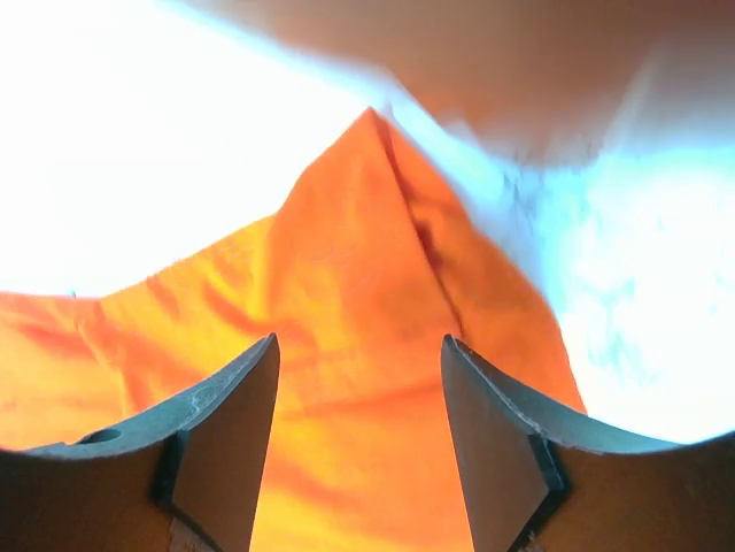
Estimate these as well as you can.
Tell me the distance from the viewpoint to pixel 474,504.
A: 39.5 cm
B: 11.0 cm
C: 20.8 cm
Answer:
B
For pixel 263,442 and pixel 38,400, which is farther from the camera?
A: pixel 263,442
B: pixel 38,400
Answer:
B
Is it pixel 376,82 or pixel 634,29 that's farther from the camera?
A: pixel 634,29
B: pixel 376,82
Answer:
B
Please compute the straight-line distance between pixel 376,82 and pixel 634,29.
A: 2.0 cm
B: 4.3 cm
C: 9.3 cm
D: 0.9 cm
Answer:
C
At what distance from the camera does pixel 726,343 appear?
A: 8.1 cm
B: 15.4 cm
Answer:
B
